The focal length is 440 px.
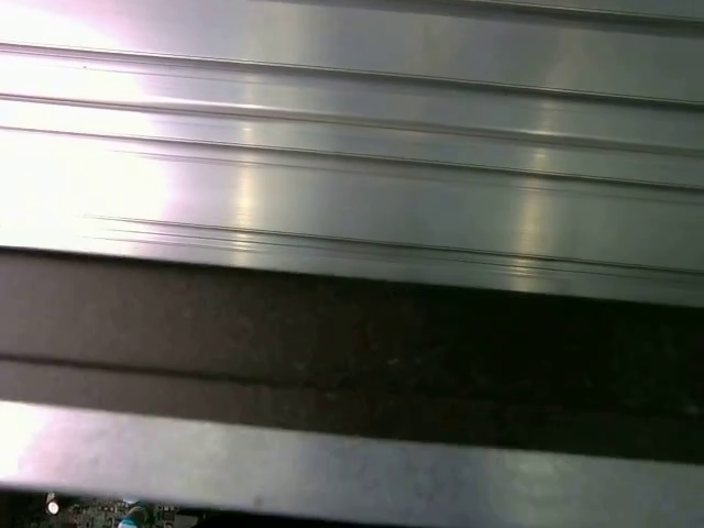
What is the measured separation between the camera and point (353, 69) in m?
0.200

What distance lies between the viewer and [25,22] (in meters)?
0.201

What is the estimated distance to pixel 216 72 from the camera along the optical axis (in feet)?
0.661

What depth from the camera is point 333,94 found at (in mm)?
200

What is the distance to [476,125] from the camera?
19.4 centimetres

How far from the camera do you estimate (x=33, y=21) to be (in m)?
0.201

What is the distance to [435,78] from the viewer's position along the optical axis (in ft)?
0.641

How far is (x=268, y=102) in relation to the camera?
0.201 meters

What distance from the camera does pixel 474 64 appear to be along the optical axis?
19.3 centimetres
